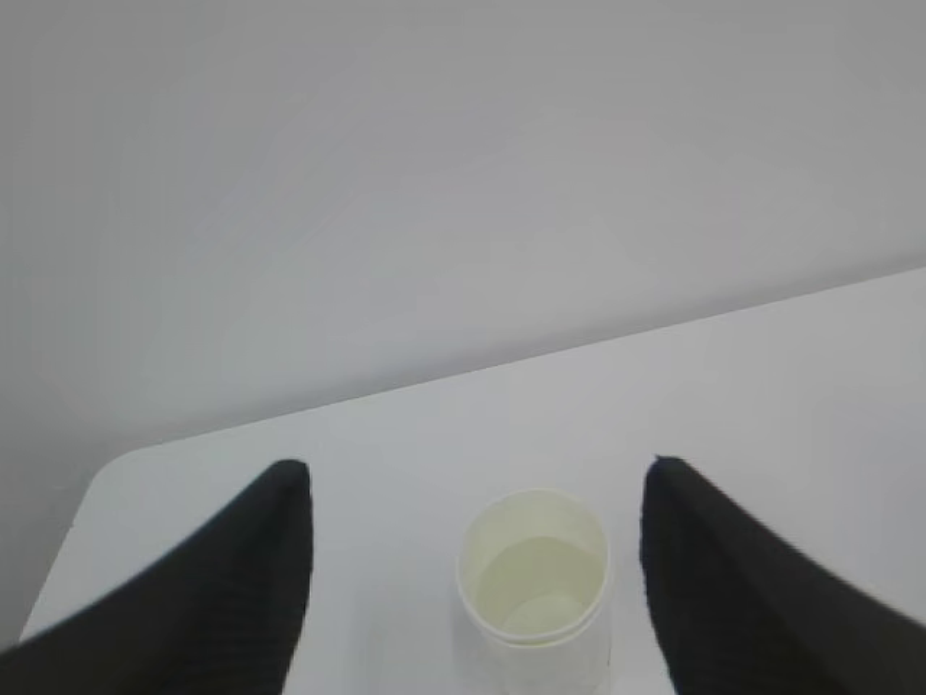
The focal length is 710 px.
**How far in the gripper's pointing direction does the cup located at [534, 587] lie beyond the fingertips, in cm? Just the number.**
18.2

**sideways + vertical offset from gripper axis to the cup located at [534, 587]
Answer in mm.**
right 31, down 170

